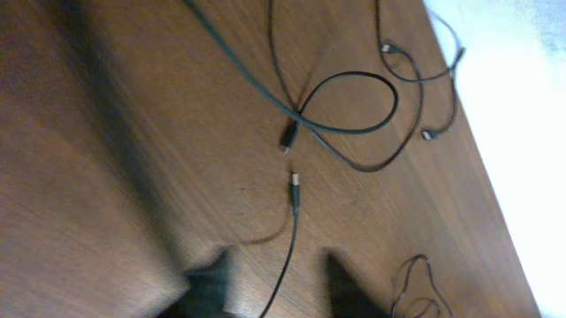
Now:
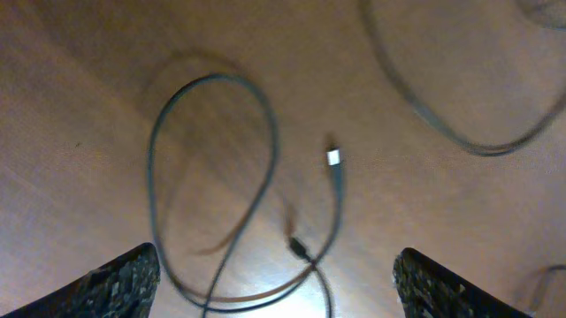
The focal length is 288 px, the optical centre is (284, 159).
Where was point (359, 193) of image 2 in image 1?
[271, 206]
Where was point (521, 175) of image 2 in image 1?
[390, 185]
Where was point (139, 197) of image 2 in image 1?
[51, 222]
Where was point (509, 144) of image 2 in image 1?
[381, 162]
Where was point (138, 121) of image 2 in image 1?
[55, 143]
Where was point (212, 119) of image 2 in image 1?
[136, 142]
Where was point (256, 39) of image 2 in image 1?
[180, 72]
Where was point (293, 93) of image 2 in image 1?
[213, 119]
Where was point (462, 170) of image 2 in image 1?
[350, 183]
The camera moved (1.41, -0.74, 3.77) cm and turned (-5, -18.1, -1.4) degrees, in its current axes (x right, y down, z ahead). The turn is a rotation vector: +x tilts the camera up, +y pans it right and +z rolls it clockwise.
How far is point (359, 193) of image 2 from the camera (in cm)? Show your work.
Match in image 1: (271, 206)
Lens distortion: small
Corrected for the turn = (271, 206) rotated by (5, 18.1, 1.4) degrees = (363, 182)
Parallax in y = 182 - 193 = -11 px
Pixels from centre = 182 - 159 = 23 px
Depth = (focal length * move down - pixels from centre * move ahead) / parallax = (288 * (-0.74) - 23 * 3.77) / (-11) = (-213.12 - 86.71) / (-11) = -299.83 / (-11) = 27.3 cm
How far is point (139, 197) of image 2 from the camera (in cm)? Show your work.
Match in image 1: (51, 222)
Lens distortion: small
Corrected for the turn = (51, 222) rotated by (5, 18.1, 1.4) degrees = (175, 184)
Parallax in x = 175 - 139 = 36 px
Pixels from centre = 175 - 284 = -109 px
Depth = (focal length * move right - pixels from centre * move ahead) / parallax = (288 * 1.41 - (-109) * 3.77) / 36 = (406.08 - (-410.93)) / 36 = 817.01 / 36 = 22.7 cm
